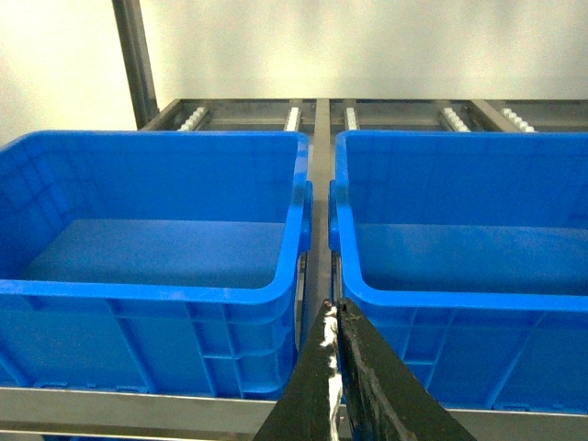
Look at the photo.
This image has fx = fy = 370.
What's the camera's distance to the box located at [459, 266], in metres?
0.529 m
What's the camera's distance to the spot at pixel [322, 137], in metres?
0.864 m
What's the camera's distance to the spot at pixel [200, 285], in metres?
0.512 m
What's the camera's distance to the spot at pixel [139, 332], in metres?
0.308 m
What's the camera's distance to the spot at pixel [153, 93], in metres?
0.975 m
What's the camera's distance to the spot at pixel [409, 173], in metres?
0.545 m
